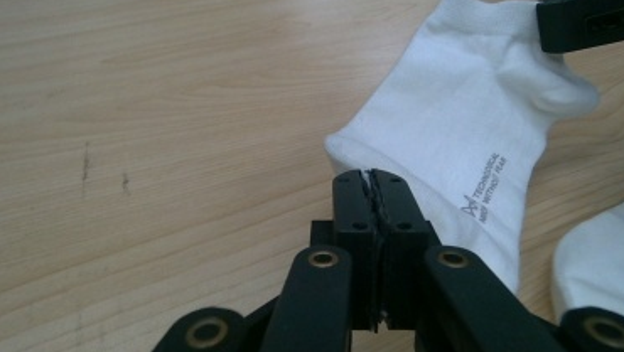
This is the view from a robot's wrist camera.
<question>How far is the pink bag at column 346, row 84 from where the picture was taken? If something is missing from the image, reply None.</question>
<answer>None</answer>
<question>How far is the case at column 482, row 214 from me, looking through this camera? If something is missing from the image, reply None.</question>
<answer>None</answer>
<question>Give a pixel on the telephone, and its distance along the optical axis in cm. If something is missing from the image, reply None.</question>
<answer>None</answer>
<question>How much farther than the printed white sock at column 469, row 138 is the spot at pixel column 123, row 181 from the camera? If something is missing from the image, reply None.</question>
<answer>5.0 centimetres</answer>
